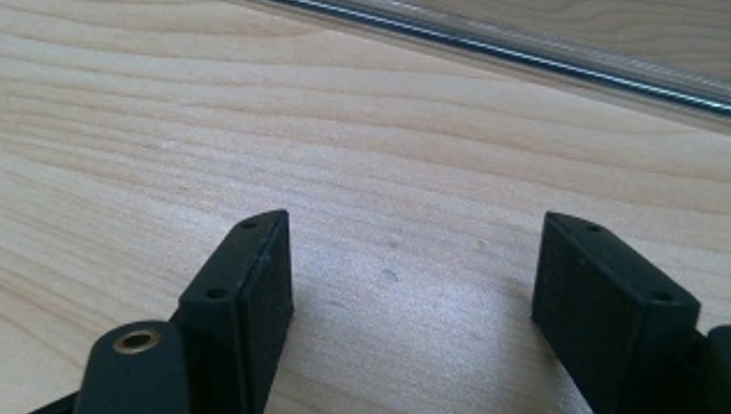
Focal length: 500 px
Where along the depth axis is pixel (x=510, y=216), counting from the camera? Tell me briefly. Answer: Looking through the camera, pixel (x=510, y=216) is about 11.8 cm away.
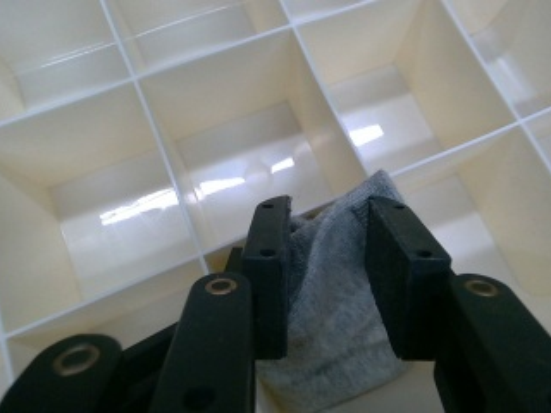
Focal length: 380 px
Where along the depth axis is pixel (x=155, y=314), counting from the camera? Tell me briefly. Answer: Looking through the camera, pixel (x=155, y=314) is about 14.9 cm away.
